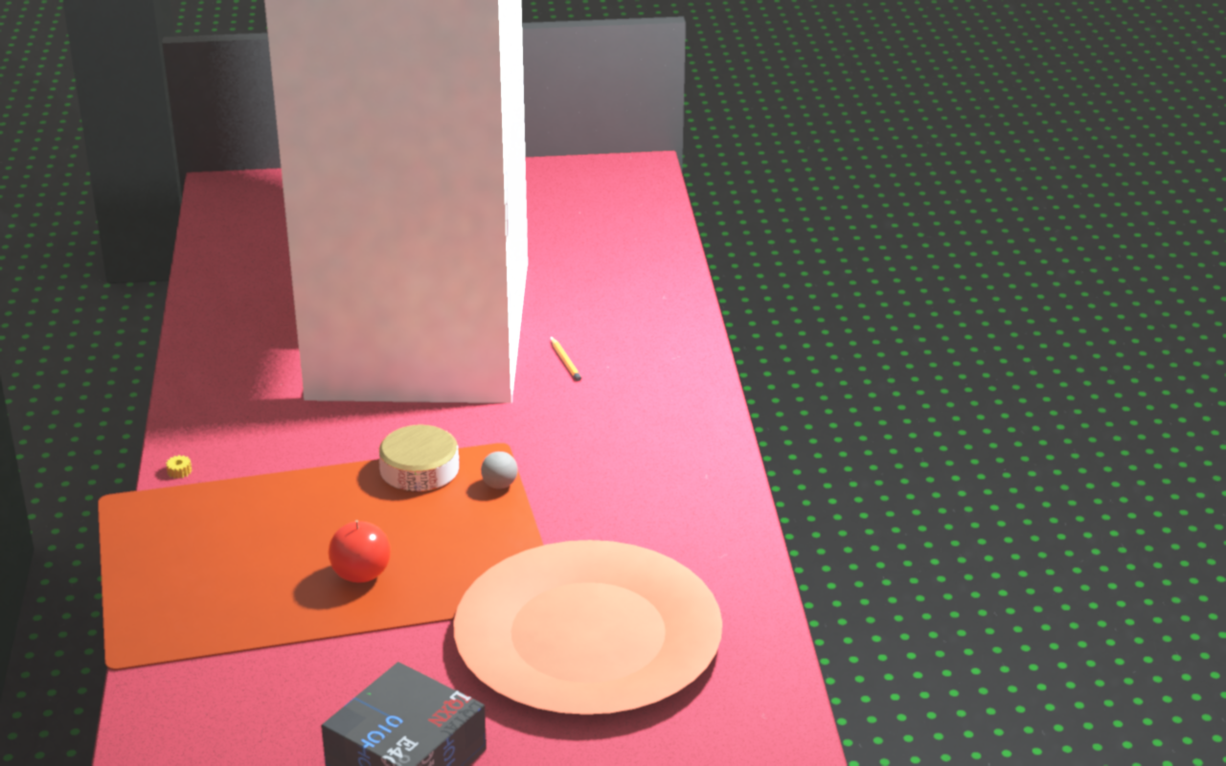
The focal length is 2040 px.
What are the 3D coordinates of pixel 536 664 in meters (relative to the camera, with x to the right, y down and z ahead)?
(-0.073, 0.269, 1.950)

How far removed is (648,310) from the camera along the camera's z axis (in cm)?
250.9

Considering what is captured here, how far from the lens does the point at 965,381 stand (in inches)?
140.13

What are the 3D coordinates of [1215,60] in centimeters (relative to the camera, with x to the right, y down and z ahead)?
(138.6, -74.1, 468.8)

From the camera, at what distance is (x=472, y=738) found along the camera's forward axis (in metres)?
1.833

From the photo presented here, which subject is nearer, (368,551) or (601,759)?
(601,759)

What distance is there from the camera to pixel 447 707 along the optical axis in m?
1.827

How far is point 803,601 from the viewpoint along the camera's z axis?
3055mm

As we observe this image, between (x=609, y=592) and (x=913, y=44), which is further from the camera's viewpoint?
(x=913, y=44)

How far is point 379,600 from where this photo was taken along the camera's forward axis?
203.5 centimetres

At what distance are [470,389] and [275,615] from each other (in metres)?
0.420

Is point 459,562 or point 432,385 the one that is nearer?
point 459,562

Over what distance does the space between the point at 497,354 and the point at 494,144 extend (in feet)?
0.867

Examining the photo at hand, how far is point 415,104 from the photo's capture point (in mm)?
2134

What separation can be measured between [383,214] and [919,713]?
1.134m

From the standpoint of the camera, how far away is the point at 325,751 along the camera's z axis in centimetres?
182.4

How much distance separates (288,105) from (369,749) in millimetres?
718
